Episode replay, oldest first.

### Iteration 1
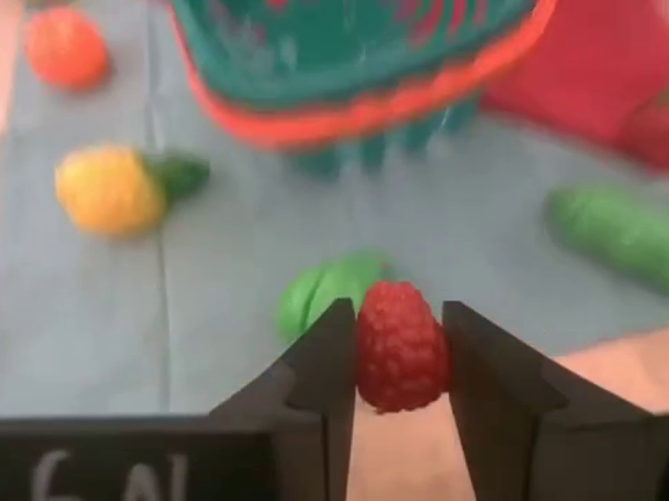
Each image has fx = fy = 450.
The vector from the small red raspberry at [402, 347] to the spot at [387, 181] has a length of 183 millimetres.
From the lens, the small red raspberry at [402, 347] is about 92 millimetres away.
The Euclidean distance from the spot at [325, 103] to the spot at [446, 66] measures 53 millimetres.
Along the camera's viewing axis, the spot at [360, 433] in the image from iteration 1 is 214 millimetres out.

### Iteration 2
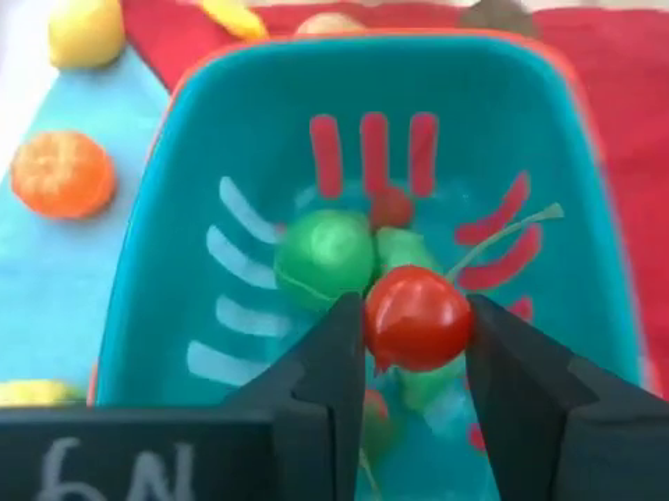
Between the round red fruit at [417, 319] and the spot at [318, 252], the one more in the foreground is the round red fruit at [417, 319].
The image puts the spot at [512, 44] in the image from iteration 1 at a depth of 183 millimetres.
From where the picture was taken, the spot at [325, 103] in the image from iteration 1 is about 186 millimetres away.
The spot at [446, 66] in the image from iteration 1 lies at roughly 185 millimetres from the camera.
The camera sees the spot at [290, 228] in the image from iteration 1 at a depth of 264 millimetres.
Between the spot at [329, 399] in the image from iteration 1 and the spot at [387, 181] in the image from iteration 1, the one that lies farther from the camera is the spot at [387, 181] in the image from iteration 1.
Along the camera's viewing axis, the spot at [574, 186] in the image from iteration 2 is 159 millimetres out.
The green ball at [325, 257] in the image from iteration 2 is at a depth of 210 millimetres.
